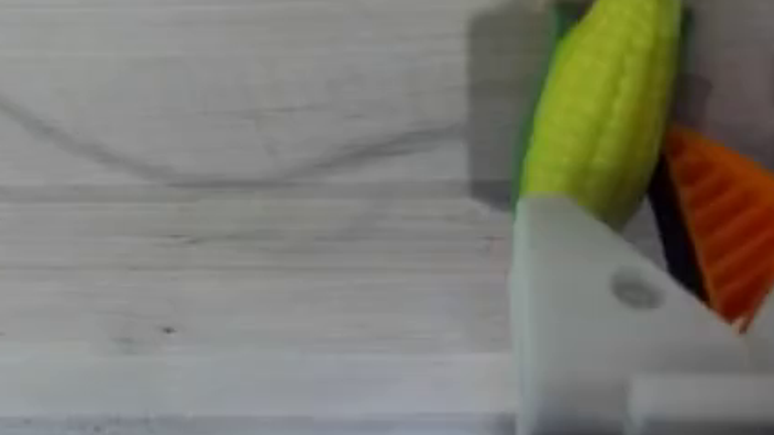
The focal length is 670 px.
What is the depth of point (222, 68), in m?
0.192
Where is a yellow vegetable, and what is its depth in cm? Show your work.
Pixel: (609, 85)
Edges: (547, 74), (668, 111)
Size in pixels = sqrt((668 - 547)**2 + (111 - 74)**2) = 127 px
True size ~ 3.5 cm
Depth = focal length * true size / size in pixels = 670 * 3.5 / 127 = 18.5 cm
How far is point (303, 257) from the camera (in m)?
0.230
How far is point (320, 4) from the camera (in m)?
0.181
